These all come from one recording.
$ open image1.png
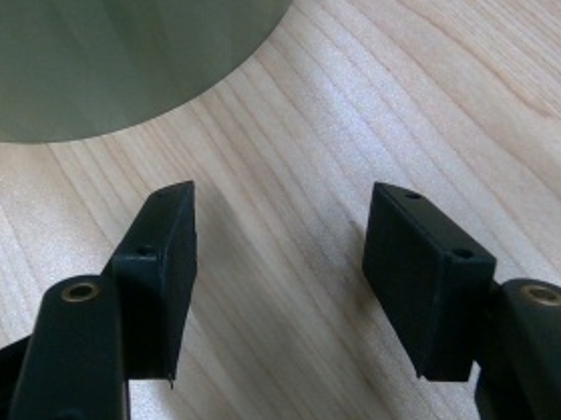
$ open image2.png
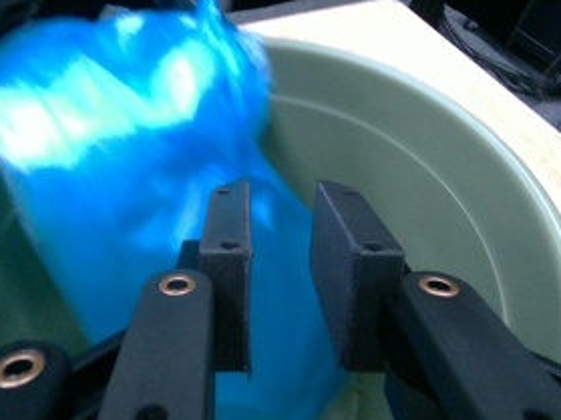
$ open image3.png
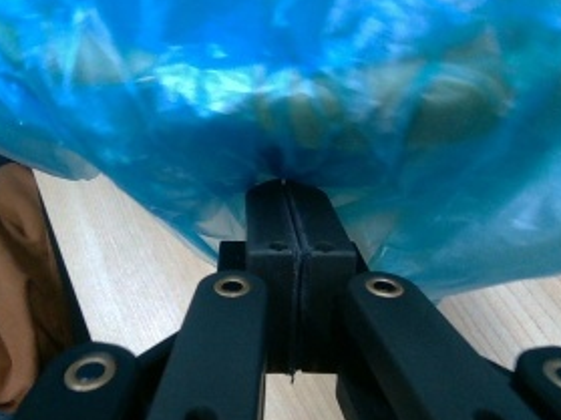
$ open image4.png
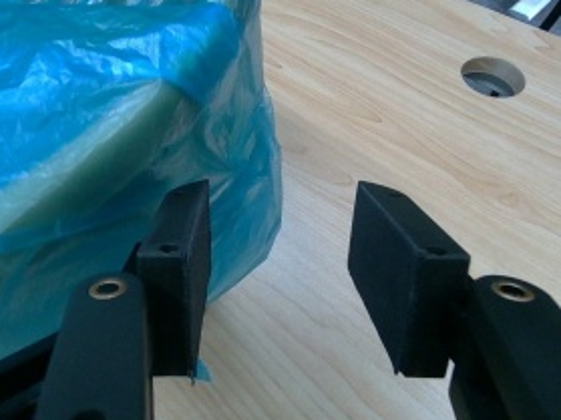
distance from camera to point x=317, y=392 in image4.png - 9.5 inches
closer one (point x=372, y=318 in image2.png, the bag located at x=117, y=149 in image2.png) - Point x=372, y=318 in image2.png
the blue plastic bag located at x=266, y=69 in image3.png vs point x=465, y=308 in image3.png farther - Point x=465, y=308 in image3.png
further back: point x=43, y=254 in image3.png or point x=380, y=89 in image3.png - Point x=43, y=254 in image3.png
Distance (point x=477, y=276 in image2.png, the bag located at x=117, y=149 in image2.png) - 5.8 inches
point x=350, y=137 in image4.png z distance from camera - 13.3 inches
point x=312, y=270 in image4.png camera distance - 10.9 inches
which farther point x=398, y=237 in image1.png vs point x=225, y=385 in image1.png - Point x=225, y=385 in image1.png
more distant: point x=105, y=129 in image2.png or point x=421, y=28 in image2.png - Point x=421, y=28 in image2.png
